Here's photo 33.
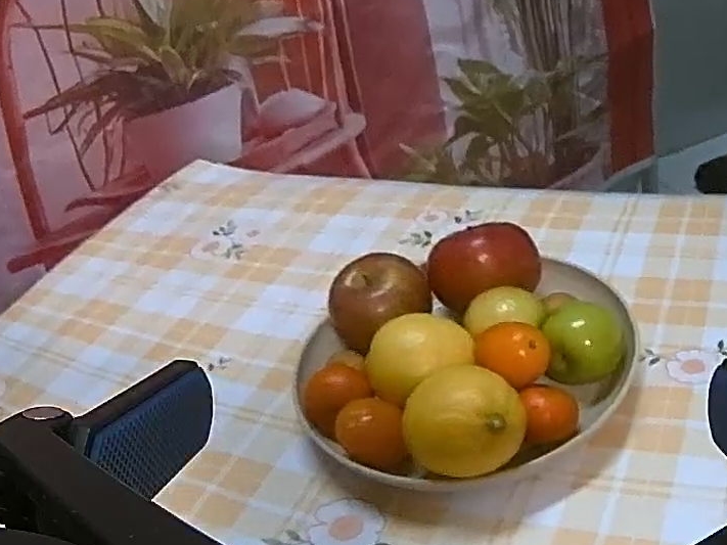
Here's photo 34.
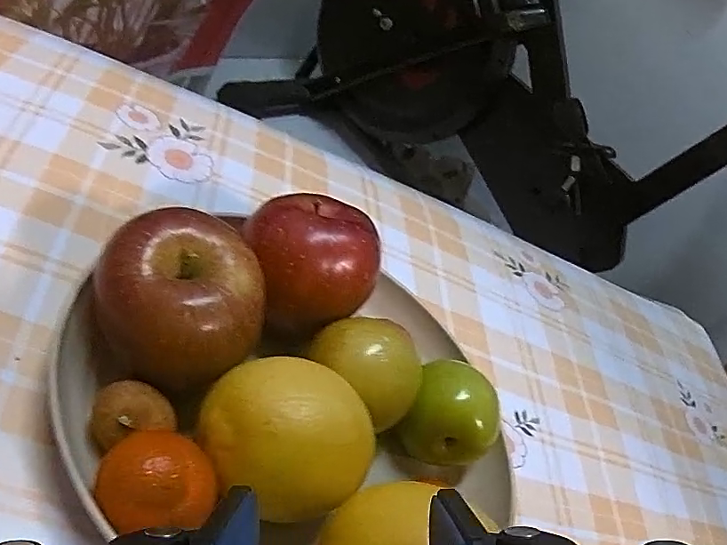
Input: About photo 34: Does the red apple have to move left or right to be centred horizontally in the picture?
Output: right
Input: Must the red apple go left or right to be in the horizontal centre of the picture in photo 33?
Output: left
